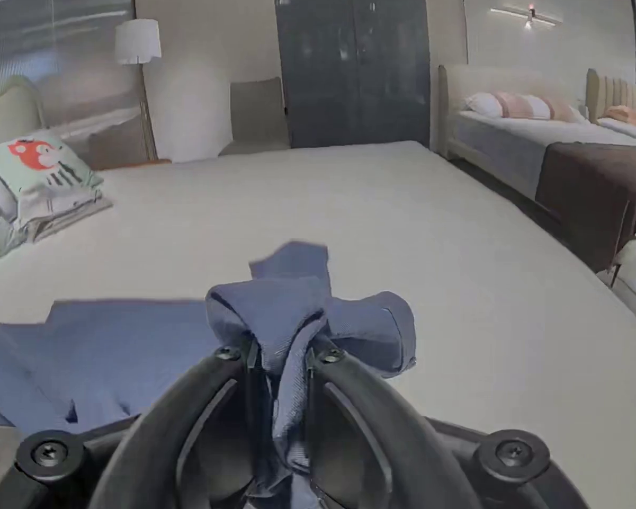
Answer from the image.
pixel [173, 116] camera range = 2.45 m
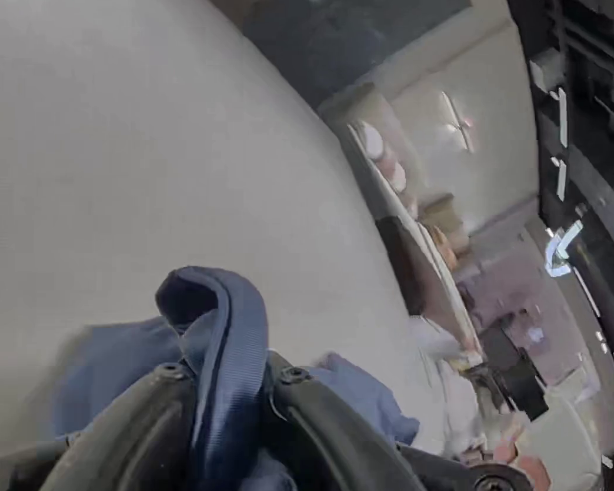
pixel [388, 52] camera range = 2.86 m
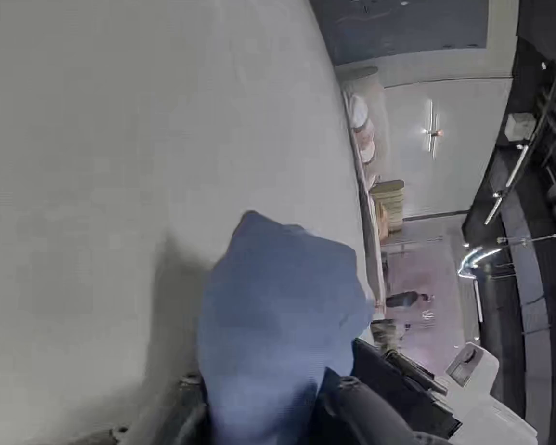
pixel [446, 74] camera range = 2.60 m
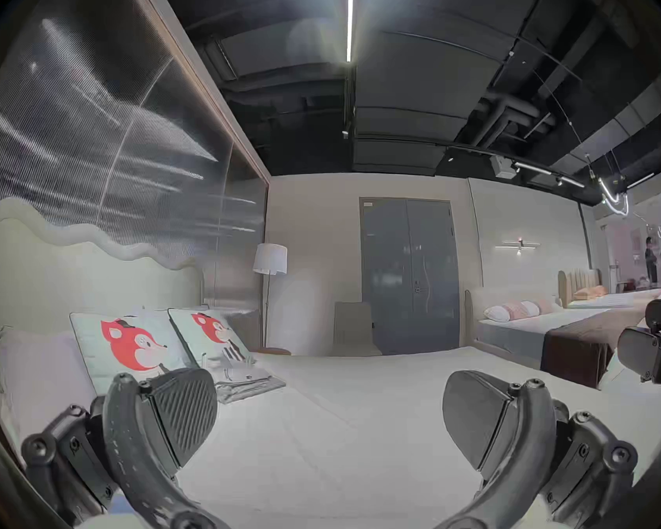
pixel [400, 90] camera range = 1.64 m
